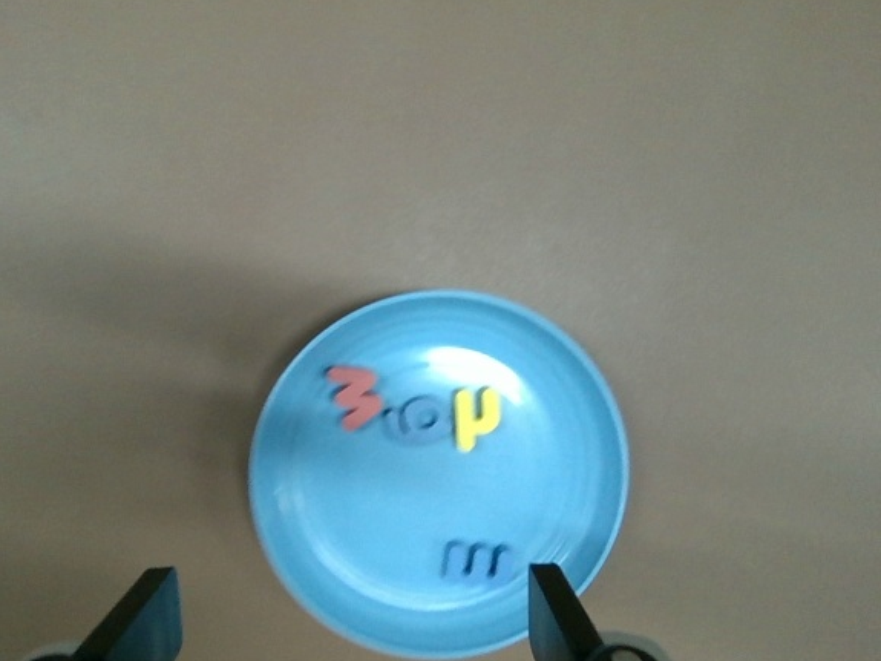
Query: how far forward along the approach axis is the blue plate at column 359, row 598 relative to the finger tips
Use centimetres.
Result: The blue plate at column 359, row 598: 15.0 centimetres.
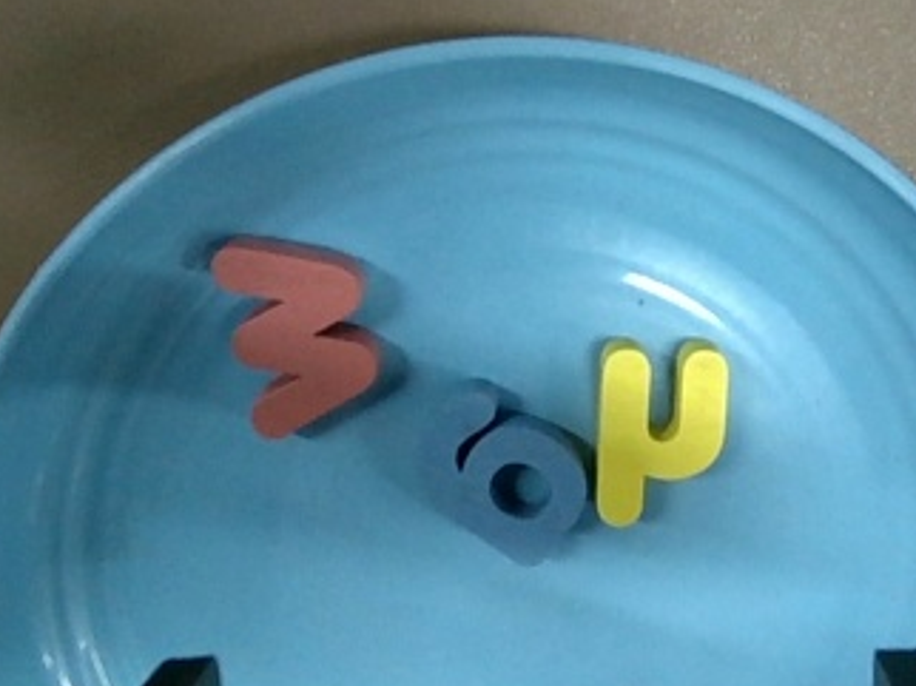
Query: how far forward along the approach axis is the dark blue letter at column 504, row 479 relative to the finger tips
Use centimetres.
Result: The dark blue letter at column 504, row 479: 4.1 centimetres.
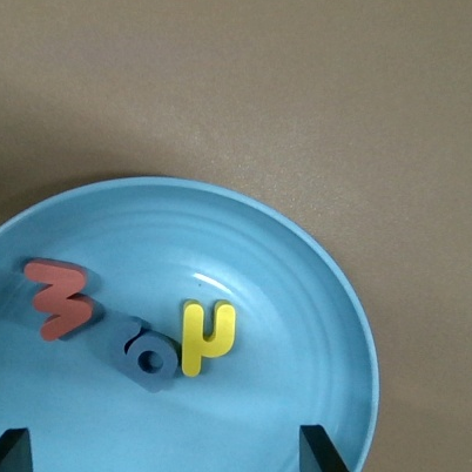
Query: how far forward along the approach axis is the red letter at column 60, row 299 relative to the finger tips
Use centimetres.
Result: The red letter at column 60, row 299: 3.4 centimetres.
